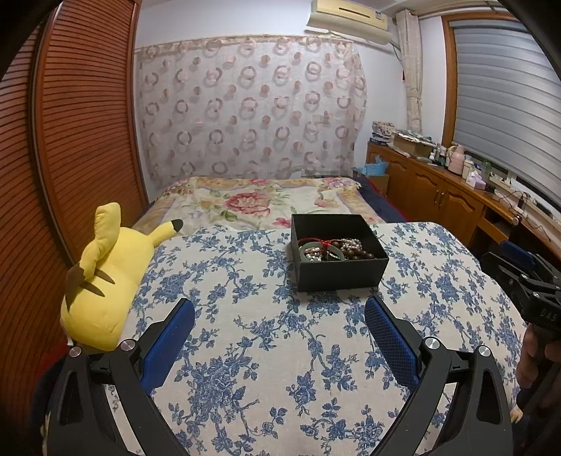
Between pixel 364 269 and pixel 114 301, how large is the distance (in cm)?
53.4

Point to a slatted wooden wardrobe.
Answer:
[70, 140]

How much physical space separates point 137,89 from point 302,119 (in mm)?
1726

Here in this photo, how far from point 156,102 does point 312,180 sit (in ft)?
5.568

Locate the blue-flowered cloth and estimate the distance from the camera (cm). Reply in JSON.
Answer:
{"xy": [244, 333], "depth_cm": 24.2}

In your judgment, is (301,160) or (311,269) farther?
(301,160)

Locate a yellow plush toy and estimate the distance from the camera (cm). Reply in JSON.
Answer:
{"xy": [104, 276], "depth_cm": 41.2}

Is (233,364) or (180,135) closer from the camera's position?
(233,364)

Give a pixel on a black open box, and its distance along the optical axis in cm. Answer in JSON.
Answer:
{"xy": [338, 273], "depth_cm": 28.0}

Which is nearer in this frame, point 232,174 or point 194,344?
point 194,344

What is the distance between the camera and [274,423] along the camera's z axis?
5.94 inches

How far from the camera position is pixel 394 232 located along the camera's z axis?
430 mm

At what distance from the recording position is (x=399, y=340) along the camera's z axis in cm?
7.0

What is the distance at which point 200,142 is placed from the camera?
6.090ft

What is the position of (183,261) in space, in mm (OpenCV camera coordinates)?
(-169, 39, 349)

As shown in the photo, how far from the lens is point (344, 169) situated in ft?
7.236

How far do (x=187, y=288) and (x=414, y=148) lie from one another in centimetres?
190.6

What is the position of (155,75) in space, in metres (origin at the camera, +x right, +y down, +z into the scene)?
(-1.199, -1.576, 1.363)

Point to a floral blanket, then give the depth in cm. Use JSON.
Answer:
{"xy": [259, 200], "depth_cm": 122.7}

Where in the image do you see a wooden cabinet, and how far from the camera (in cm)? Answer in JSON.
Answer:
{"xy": [437, 190], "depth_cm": 126.0}

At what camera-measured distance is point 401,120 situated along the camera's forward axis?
6.075ft

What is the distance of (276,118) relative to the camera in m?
1.860

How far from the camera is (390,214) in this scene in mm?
1114
